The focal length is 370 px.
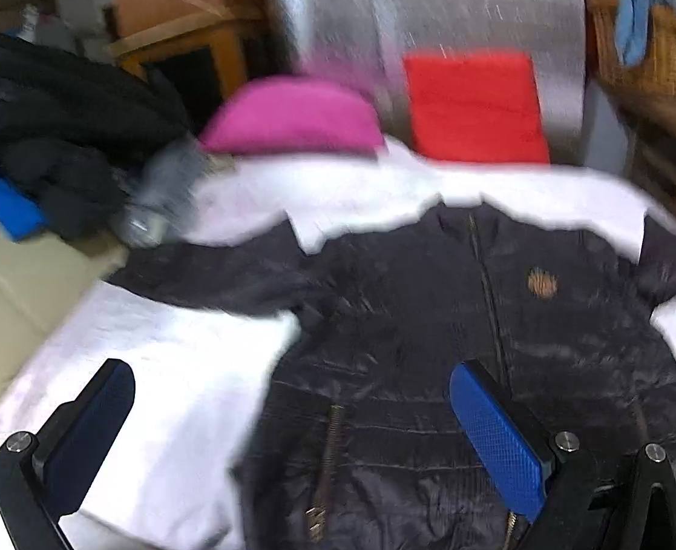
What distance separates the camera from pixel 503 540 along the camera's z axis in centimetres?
22.3

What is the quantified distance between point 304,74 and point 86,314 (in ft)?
3.151

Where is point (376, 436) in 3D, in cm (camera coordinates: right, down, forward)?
(3.9, 15.1, 32.4)

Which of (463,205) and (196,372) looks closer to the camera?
(196,372)

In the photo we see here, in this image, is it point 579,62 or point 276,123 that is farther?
point 579,62

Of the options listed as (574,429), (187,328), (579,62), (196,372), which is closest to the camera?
(574,429)

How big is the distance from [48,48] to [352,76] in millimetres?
884

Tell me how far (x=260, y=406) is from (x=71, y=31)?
4845 millimetres

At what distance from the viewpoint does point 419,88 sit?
96.7cm

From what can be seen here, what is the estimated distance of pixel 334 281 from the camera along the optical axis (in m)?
0.485

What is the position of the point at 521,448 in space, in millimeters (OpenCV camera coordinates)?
(45, 41, 73)

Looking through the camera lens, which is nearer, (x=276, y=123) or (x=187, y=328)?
(x=187, y=328)

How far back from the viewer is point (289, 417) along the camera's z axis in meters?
0.340

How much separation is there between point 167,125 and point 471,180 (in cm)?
69.9

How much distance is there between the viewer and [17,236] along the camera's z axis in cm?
46.2

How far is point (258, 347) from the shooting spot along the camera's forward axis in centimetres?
45.3

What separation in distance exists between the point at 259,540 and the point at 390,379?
0.207m

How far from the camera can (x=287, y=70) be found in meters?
1.069

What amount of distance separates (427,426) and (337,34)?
1099 mm

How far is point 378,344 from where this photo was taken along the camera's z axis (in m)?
0.421

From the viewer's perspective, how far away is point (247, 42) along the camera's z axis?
3.030 ft

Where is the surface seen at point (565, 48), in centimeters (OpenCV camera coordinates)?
(74.0, -67.4, 83.4)

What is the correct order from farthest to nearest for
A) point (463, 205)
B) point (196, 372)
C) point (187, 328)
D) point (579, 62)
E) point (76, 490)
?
point (579, 62) > point (463, 205) > point (187, 328) > point (196, 372) > point (76, 490)
